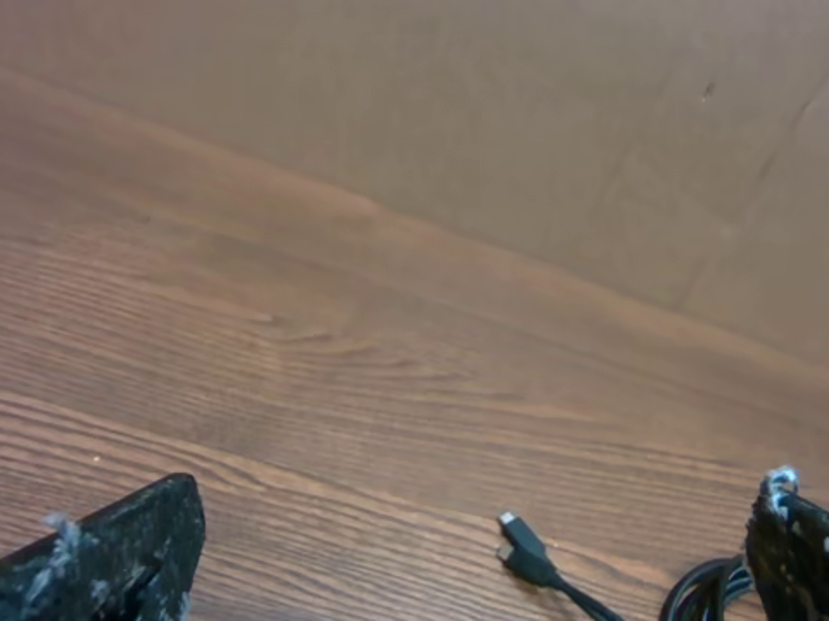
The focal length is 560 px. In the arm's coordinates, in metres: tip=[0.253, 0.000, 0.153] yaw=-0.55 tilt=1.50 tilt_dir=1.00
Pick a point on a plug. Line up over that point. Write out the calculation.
Plug: pixel (524, 547)
Spot straight below the gripper: below the picture
Error right in the picture: about 0.086 m
Error up in the picture: about 0.124 m
Picture right, in the arm's axes = (cos(yaw), sin(yaw)) = (cos(-0.55), sin(-0.55)) = (0.853, -0.523)
Picture up, in the arm's axes = (-sin(yaw), cos(yaw)) = (0.523, 0.853)
Move = error right * picture right + error up * picture up = 0.086 * (0.853, -0.523) + 0.124 * (0.523, 0.853) = (0.138, 0.061) m
New position = tip + move = (0.253, 0.000) + (0.138, 0.061) = (0.391, 0.061) m
Distance to move = sqrt(0.138^2 + 0.061^2) = 0.151 m
Lined up already (within 0.02 m)? 0.151 >= 0.02, so no
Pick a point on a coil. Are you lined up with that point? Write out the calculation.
Coil: pixel (702, 594)
Spot straight below the gripper: below the picture
Error right in the picture: about 0.190 m
Error up in the picture: about 0.120 m
Picture right, in the arm's axes = (cos(yaw), sin(yaw)) = (cos(-0.55), sin(-0.55)) = (0.853, -0.523)
Picture up, in the arm's axes = (-sin(yaw), cos(yaw)) = (0.523, 0.853)
Move = error right * picture right + error up * picture up = 0.190 * (0.853, -0.523) + 0.120 * (0.523, 0.853) = (0.225, 0.003) m
New position = tip + move = (0.253, 0.000) + (0.225, 0.003) = (0.478, 0.003) m
Distance to move = sqrt(0.225^2 + 0.003^2) = 0.225 m
Lined up (within 0.02 m)? 0.225 >= 0.02, so no
